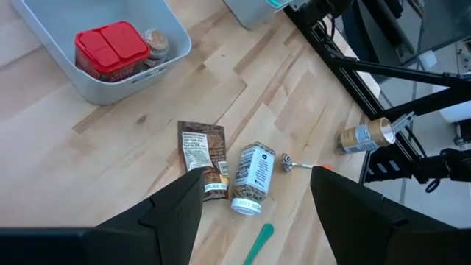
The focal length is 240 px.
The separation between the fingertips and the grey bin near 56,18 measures 36 cm.
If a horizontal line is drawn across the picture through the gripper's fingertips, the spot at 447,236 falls below it.
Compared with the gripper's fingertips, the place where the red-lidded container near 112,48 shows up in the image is higher.
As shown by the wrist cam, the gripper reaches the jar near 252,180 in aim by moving down.
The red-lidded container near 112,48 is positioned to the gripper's left.
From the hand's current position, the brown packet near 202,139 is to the left.
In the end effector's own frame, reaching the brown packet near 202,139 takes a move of 7 cm left, 8 cm down and 25 cm forward.
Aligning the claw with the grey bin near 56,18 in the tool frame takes 25 cm left and 9 cm up.
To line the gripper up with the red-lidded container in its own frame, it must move 6 cm up.
